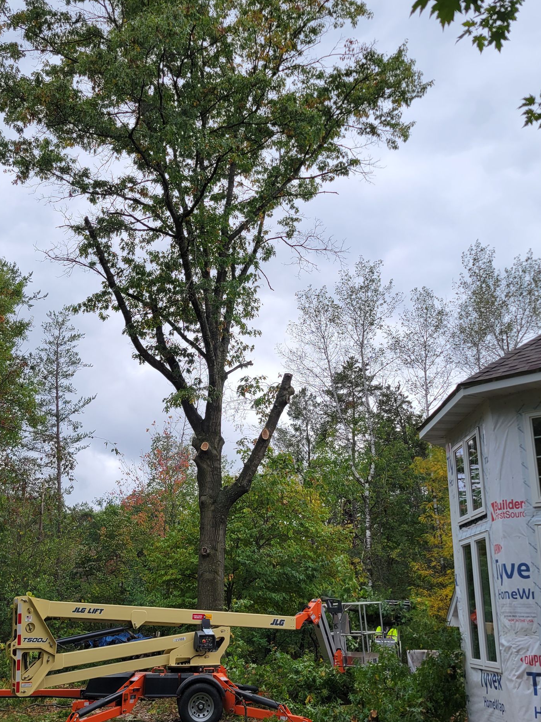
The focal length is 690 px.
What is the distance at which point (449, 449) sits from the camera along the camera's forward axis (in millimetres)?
9845

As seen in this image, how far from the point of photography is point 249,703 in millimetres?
9227

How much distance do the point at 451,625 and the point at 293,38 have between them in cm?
1156

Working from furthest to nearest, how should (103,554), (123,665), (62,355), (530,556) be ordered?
(62,355) > (103,554) > (123,665) > (530,556)

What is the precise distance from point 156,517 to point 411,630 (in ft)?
69.1

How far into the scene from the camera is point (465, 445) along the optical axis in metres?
8.97

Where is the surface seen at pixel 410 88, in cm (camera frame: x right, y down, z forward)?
(298, -581, 1461)

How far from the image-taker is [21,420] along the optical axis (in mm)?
18289

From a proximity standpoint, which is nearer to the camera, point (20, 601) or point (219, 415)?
point (20, 601)

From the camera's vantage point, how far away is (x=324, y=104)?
14304 millimetres

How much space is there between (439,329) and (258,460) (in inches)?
645

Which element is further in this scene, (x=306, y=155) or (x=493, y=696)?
(x=306, y=155)

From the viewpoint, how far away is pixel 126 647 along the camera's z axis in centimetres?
913

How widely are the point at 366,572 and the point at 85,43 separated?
21.2 m

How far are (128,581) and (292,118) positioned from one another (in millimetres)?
13901

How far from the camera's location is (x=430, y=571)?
2492 centimetres

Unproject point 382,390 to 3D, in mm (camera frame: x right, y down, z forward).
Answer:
(5703, 1516, 35141)

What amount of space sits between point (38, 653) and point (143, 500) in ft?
72.5

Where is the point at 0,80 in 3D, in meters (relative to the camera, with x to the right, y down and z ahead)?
(-5.33, -5.53, 13.33)

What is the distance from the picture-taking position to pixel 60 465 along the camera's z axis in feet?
94.0

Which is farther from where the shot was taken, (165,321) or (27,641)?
(165,321)

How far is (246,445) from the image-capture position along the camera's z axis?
17.3 metres

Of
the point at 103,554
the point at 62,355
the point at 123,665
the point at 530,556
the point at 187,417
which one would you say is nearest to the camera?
the point at 530,556
